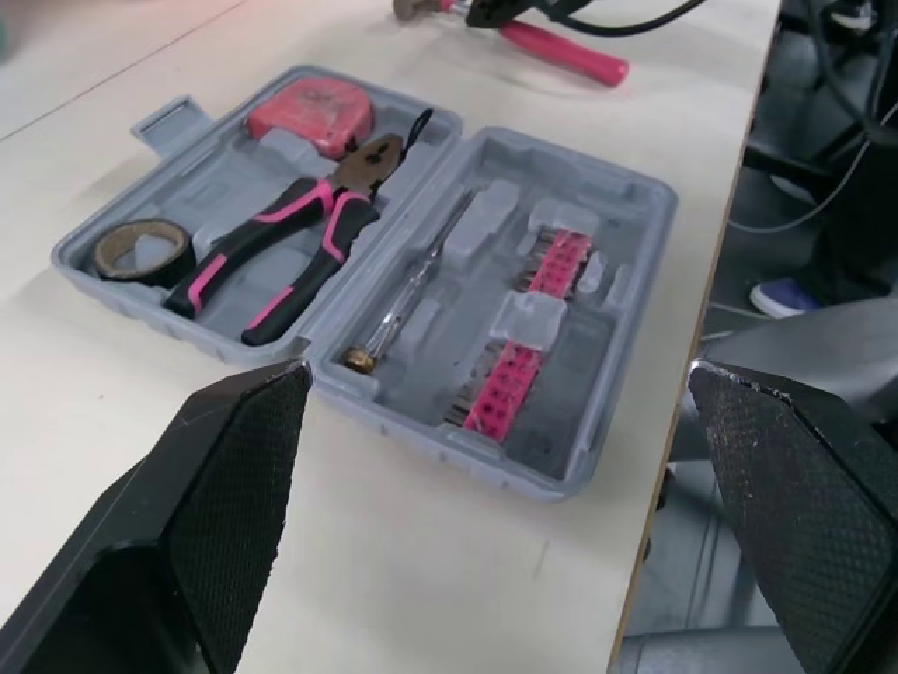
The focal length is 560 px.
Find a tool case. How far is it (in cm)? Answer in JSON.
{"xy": [528, 186], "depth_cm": 31.4}
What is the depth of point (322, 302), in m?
0.243
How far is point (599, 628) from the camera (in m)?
0.189
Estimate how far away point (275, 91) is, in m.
0.328
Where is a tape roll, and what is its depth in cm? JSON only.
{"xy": [119, 242], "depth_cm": 25.8}
